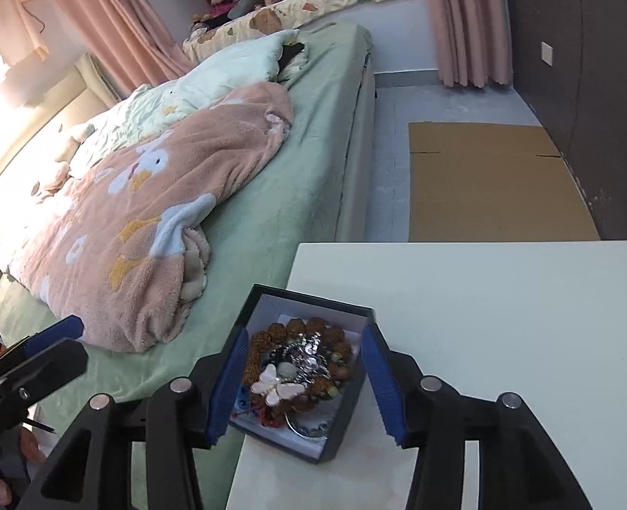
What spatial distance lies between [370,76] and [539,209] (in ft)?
3.140

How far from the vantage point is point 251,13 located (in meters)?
1.234

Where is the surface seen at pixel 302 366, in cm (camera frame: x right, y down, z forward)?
(-0.8, 9.0, 22.0)

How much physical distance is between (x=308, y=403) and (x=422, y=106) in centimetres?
148.4

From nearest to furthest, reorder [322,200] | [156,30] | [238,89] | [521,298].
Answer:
1. [521,298]
2. [322,200]
3. [238,89]
4. [156,30]

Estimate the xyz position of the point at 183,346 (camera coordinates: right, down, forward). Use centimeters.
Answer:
(-15.4, 11.0, 30.6)

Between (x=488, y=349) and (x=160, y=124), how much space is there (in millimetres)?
955

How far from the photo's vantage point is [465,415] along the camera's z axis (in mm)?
64

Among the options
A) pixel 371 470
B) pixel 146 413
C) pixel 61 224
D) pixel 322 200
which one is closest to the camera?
pixel 146 413

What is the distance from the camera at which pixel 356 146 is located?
74.6cm

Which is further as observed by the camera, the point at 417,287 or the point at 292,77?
the point at 292,77

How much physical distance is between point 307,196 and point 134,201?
0.288 meters

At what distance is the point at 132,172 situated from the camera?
451mm

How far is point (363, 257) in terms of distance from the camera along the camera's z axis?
0.303 m

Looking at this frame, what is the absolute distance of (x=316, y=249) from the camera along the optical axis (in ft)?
1.072

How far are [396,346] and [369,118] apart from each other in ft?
3.181

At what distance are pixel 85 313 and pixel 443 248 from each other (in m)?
0.462

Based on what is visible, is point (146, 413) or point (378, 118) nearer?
point (146, 413)

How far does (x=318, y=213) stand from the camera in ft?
1.413

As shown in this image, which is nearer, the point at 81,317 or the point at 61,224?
the point at 81,317

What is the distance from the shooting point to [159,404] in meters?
0.065

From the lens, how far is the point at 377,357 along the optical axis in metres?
0.097

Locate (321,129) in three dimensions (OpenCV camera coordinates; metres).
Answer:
(0.016, -0.240, 0.515)
